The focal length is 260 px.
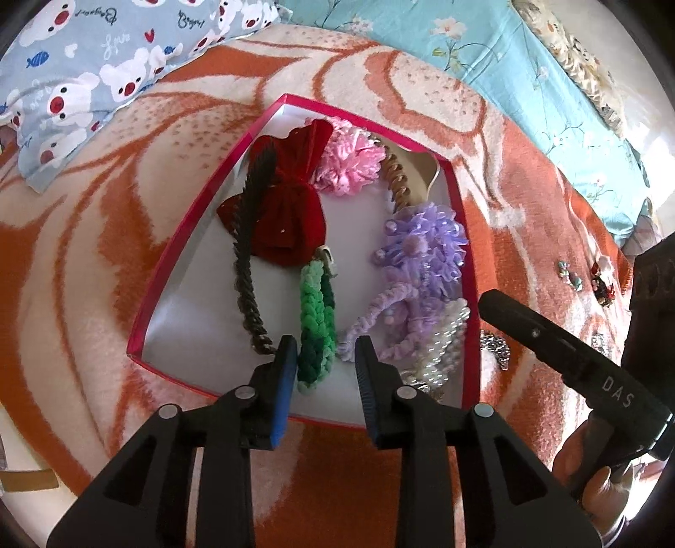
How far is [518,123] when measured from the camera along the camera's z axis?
0.386 m

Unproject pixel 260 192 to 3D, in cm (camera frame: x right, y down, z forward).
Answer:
(-4.4, -5.7, 16.9)

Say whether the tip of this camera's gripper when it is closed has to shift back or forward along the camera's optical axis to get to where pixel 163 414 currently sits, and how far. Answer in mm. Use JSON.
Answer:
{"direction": "back", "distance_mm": 68}

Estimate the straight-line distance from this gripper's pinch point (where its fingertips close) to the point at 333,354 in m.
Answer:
0.018

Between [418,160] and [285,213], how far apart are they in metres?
0.157

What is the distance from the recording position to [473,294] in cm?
18.2

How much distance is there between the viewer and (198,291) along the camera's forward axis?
0.145 meters

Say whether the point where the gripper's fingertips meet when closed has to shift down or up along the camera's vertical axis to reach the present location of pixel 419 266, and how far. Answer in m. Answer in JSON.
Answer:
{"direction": "up", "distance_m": 0.041}

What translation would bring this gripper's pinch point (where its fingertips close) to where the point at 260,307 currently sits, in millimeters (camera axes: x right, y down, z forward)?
(-39, -16, 24)

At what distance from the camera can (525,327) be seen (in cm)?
10.3

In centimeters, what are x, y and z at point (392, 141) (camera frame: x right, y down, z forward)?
(7.3, -14.4, 24.6)

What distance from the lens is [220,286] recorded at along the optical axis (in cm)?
15.1

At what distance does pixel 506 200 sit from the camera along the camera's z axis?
0.343 meters

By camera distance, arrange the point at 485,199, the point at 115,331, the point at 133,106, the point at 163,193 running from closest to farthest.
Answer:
the point at 115,331
the point at 163,193
the point at 133,106
the point at 485,199

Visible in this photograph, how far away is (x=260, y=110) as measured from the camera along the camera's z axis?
0.828 feet

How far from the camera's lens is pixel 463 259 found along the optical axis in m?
0.195

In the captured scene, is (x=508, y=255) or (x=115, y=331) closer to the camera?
(x=115, y=331)

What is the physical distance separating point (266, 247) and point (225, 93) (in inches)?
9.69

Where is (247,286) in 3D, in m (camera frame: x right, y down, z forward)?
(-0.047, 0.006, 0.153)

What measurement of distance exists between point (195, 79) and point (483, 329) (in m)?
0.475

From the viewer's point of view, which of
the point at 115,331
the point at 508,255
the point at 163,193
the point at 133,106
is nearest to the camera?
the point at 115,331

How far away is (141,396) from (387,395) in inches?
5.06

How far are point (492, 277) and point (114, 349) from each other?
351 mm

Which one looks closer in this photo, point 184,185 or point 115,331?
point 115,331

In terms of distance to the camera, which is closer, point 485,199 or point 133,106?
point 133,106

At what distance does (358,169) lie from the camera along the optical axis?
0.685ft
